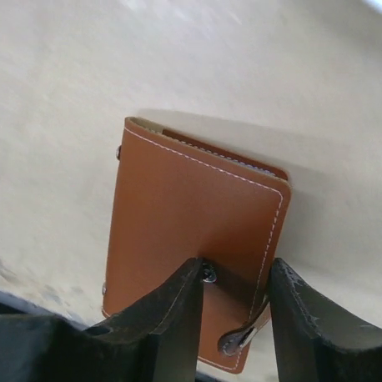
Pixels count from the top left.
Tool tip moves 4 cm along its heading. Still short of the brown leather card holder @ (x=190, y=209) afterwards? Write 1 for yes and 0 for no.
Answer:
0
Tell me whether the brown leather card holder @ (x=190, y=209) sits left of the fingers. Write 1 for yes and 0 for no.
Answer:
1
